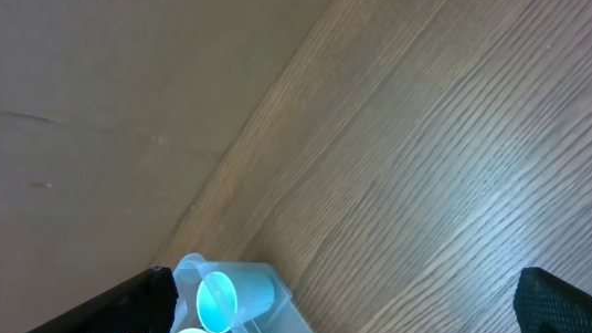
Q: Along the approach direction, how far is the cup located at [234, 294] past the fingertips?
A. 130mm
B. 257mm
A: B.
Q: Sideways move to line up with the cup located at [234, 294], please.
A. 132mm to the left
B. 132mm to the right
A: A.
